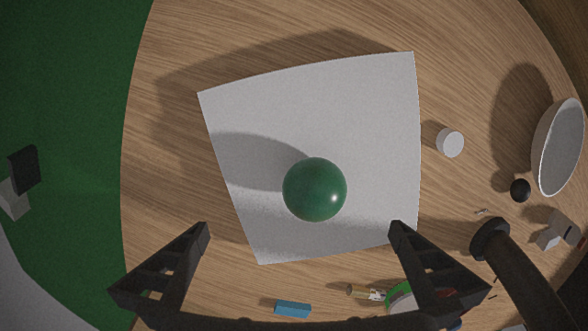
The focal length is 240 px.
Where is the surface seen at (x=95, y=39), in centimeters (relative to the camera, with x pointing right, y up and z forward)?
(-110.5, 69.7, 85.8)

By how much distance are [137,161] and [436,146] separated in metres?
0.381

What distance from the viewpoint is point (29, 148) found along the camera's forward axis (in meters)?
1.046

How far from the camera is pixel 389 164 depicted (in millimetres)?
225

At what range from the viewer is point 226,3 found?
0.196m

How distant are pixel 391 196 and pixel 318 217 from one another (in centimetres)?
10.2

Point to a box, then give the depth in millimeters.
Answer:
(333, 125), 211 millimeters

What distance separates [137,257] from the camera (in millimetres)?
343

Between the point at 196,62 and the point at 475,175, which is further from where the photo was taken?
the point at 475,175

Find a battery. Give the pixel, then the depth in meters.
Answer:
[366, 292], 0.334 meters

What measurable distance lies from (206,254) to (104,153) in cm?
131.9

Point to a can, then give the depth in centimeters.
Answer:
(400, 299), 32.2 centimeters

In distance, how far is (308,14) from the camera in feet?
0.660

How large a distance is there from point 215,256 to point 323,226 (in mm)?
180

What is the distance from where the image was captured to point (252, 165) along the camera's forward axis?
0.748 feet

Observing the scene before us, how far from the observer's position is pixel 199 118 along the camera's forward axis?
0.803ft

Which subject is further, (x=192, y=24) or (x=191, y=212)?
(x=191, y=212)

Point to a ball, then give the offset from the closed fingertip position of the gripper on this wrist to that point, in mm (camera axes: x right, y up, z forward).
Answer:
(314, 189), offset (13, 19, 49)

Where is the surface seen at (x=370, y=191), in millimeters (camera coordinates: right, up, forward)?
(80, -27, 238)

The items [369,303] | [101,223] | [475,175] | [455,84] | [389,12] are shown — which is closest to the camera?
[389,12]

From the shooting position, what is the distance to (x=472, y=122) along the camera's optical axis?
239 mm

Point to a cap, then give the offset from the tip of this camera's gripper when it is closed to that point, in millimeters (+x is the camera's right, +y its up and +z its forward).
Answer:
(449, 142), offset (176, 64, 105)

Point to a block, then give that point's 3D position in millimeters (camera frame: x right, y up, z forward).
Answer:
(292, 308), at (-2, -243, 354)
